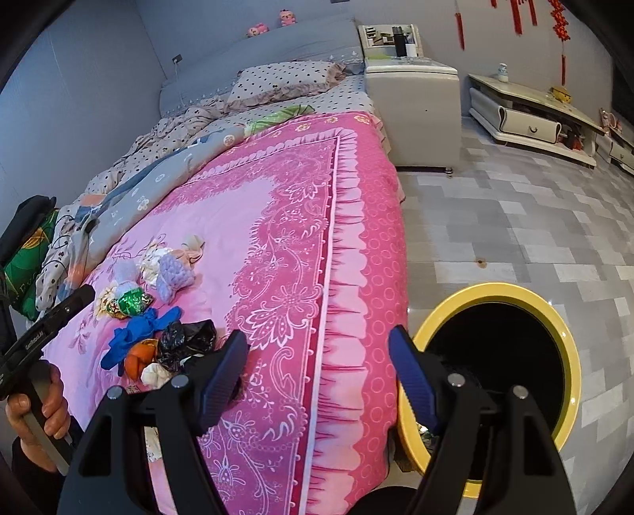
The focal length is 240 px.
Along the camera's viewing axis, the surface at (257,417) is 0.188m out.
Of the surface at (442,202) and the surface at (493,310), the one with the larger depth is the surface at (442,202).
The surface at (308,103) has a depth from the camera of 1.053m.
Between the surface at (214,203) and the surface at (475,179), the one closer to the camera is the surface at (214,203).
Seen from the camera, the surface at (212,194) lies at a depth of 0.525m.
A string stretched from the surface at (212,194) to the surface at (493,310) would measure 0.602m.
The straight-line distance between the surface at (257,417) and the surface at (475,179) is 1.436m.
